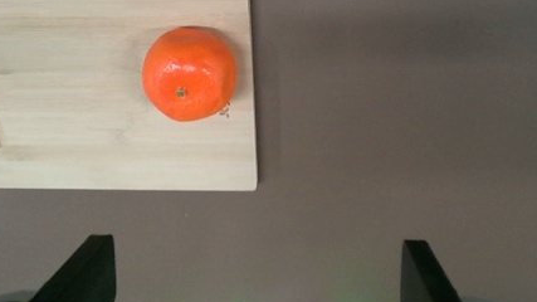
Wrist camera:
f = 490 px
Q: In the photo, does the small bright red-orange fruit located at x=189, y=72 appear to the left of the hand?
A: yes
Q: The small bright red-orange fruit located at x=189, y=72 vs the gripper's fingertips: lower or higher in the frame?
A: higher
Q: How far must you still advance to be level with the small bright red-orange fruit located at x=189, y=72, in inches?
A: 8.4
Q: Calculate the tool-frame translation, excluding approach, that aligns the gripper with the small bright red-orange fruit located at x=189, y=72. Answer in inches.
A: 2.6 left and 2.0 up
